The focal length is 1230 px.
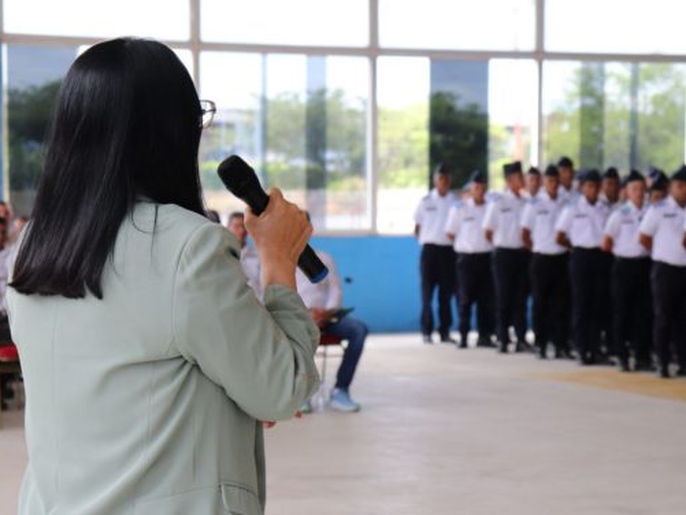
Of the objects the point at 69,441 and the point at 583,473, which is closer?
the point at 69,441

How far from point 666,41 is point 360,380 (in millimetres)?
6341

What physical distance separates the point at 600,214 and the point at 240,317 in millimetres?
8646

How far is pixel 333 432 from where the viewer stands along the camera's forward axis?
262 inches

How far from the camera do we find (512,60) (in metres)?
12.8

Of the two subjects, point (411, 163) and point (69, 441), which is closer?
point (69, 441)

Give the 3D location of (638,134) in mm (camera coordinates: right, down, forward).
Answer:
(3165, -1312, 13196)

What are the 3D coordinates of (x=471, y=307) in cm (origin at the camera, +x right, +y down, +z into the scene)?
(127, 49, 1215)

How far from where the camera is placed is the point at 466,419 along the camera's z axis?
704 cm

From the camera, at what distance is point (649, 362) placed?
369 inches

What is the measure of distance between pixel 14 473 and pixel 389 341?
6.21 m

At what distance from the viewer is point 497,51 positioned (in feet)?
41.6

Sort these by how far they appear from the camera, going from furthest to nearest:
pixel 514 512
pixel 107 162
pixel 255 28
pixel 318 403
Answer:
pixel 255 28
pixel 318 403
pixel 514 512
pixel 107 162

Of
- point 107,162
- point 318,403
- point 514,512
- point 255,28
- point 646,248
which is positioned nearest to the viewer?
point 107,162

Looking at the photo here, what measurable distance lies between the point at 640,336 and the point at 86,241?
833cm

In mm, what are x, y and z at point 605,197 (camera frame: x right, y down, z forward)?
(2170, -492, 10173)

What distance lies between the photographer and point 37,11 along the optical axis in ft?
37.6

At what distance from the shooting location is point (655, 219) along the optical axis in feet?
29.2

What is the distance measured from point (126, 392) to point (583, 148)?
12021 millimetres

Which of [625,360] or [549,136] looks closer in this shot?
[625,360]

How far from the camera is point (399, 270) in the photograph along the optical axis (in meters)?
12.3

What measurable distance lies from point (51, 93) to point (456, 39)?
4.13 metres

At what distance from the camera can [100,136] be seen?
1428 mm
